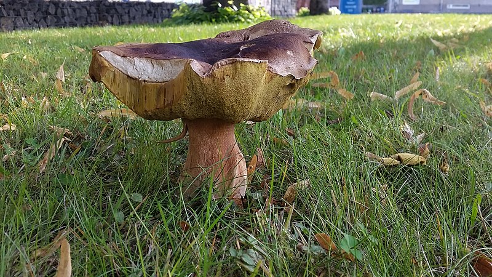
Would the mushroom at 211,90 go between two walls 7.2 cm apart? no
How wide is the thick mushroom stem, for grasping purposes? about 5.3 cm
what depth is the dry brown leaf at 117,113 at about 62.6 cm
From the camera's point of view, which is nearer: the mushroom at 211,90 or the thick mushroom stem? the mushroom
